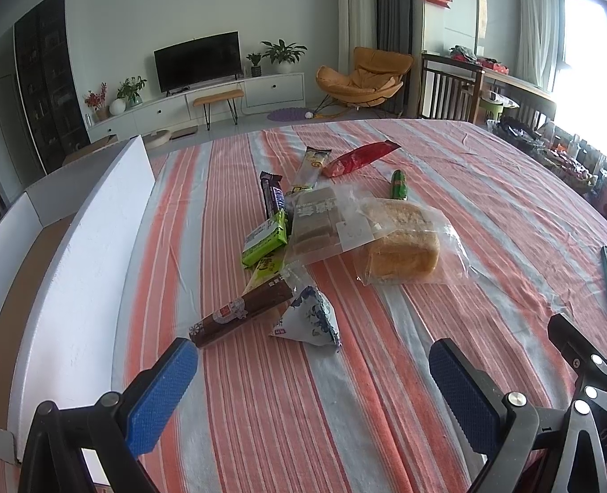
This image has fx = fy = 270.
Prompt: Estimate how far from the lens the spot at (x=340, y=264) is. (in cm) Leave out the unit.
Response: 27.5

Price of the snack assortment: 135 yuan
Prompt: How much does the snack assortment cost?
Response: 135 yuan

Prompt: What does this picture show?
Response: A pile of packaged snacks and bread sits on a striped tablecloth in a living room, with black gripper fingers in the foreground.

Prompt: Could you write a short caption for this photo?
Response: Robot gripper facing a heap of packaged snacks on a striped tablecloth.

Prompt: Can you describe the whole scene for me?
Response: Several packaged foods, including what looks like bread in clear plastic, are heaped on a table covered with a red, white and grey striped cloth. An open white box stands on the left, and black gripper fingers with blue pads reach in from the bottom. Behind the table are a TV on a white cabinet, some plants and a tan armchair.

